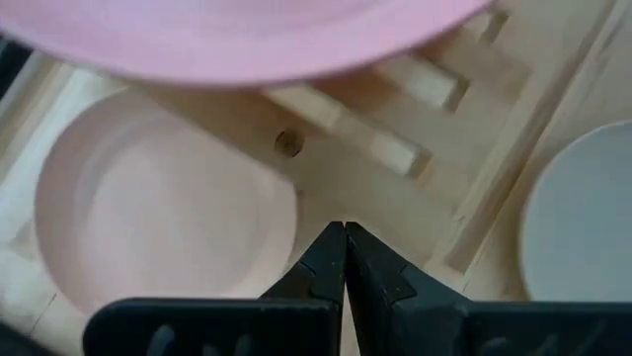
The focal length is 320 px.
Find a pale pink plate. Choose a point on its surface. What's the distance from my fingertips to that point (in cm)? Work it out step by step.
Where the fingertips would meet: at (347, 236), depth ≈ 11.0 cm
Pale pink plate: at (165, 213), depth ≈ 26.3 cm
Ahead = object depth - fingertip depth = 26.3 - 11.0 = 15.3 cm
Right of the fingertips ≈ -13.6 cm
Down from the fingertips ≈ 0.8 cm
Straight-line distance = √(ahead² + right² + down²) = √(15.3² + (-13.6)² + 0.8²) = 20.5 cm
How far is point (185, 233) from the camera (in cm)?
26.3
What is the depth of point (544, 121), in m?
0.276
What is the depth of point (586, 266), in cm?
27.1
